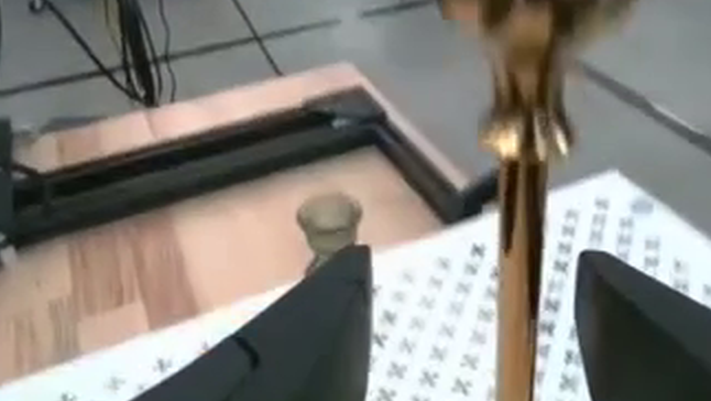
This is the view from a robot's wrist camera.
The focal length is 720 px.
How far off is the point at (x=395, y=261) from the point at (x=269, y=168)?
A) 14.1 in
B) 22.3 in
A
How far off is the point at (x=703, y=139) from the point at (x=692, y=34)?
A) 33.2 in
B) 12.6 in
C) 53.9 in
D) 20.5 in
A
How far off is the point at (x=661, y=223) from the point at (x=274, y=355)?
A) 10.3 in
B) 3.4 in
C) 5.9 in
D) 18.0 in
A
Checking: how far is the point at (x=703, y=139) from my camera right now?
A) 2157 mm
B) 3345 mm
A
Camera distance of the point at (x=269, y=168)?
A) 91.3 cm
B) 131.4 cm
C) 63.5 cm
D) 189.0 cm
C
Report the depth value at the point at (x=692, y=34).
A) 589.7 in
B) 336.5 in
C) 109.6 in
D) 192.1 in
C
